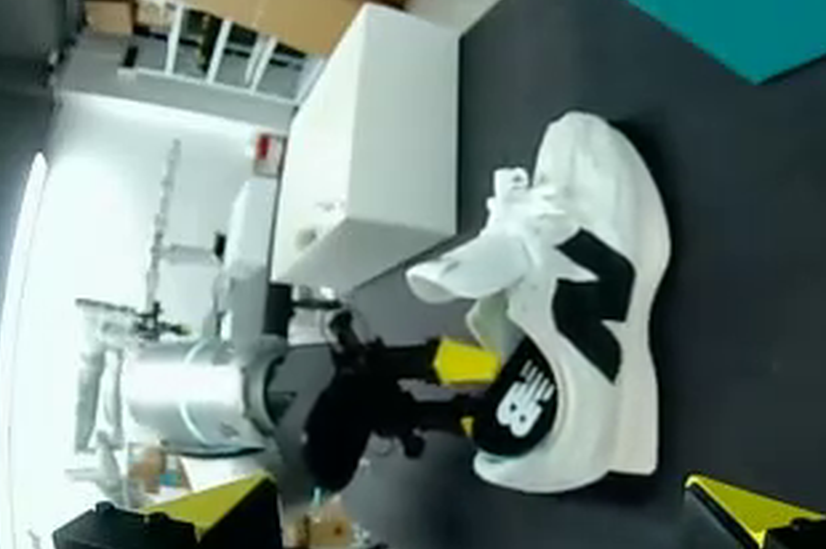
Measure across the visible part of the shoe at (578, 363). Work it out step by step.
Real size ≈ 23.5 cm
Opposite edges: (510, 172), (616, 470)
Size in the image = √((616 − 510)² + (470 − 172)²) = 316 px
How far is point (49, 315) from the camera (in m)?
3.613
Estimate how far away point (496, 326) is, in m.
0.401
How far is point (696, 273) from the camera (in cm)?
37.2
